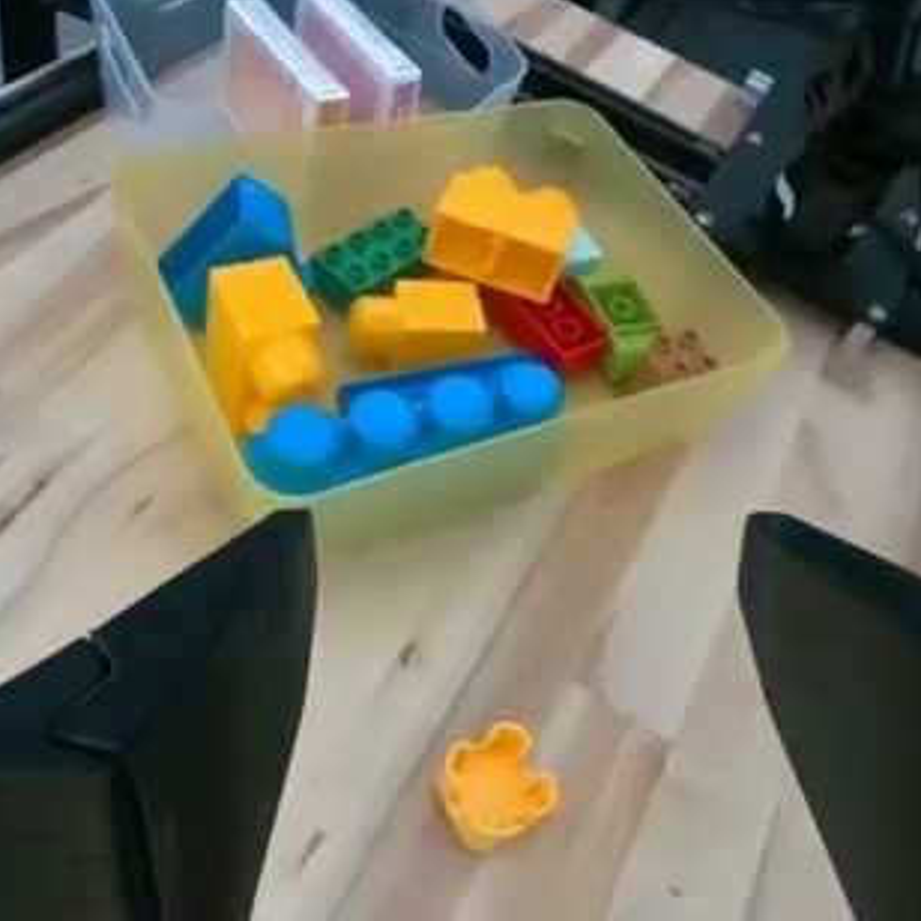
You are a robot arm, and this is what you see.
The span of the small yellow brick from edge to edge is 36 millimeters.
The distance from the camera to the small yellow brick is 331 millimeters.
